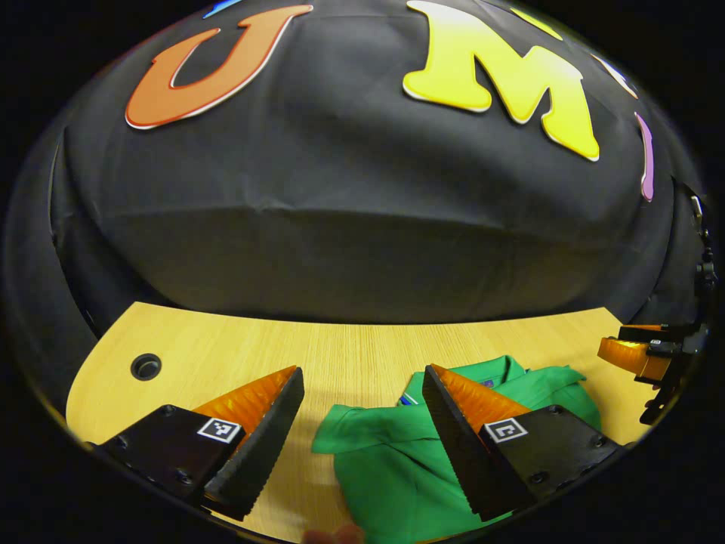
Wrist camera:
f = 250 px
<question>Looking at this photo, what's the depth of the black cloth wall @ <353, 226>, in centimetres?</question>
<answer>Approximately 25.9cm.</answer>
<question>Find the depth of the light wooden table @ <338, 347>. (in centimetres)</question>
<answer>Approximately 28.5cm.</answer>
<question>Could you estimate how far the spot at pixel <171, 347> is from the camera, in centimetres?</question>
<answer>Approximately 23.4cm.</answer>
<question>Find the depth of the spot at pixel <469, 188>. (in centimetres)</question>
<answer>Approximately 24.0cm.</answer>
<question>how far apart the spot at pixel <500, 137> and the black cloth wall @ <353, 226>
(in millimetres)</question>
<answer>Approximately 217mm.</answer>
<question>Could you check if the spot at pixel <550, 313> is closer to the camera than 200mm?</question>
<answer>No.</answer>
